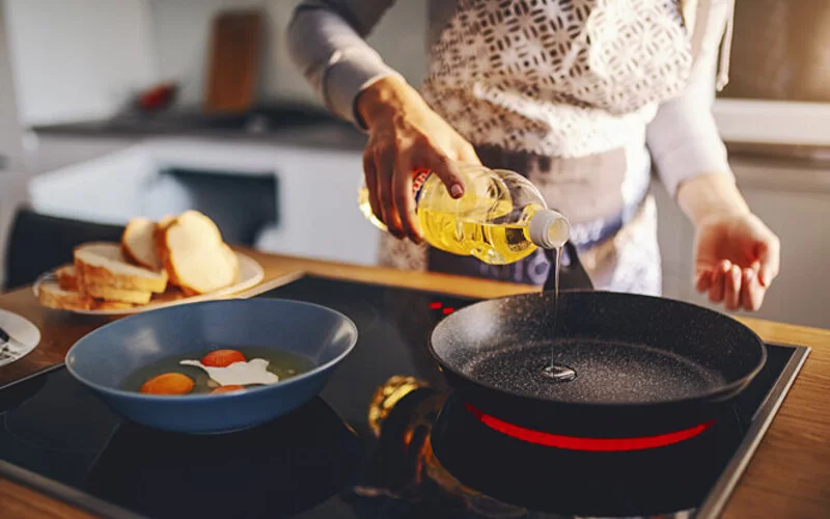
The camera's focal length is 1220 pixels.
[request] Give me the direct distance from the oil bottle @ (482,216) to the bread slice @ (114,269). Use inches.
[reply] approx. 15.7 inches
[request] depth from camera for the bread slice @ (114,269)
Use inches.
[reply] approx. 50.3 inches
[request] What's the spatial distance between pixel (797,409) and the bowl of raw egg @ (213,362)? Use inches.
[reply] approx. 19.5 inches
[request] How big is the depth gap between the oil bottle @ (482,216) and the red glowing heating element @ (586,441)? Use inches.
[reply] approx. 9.5 inches
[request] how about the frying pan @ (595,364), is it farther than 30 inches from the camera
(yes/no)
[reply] yes
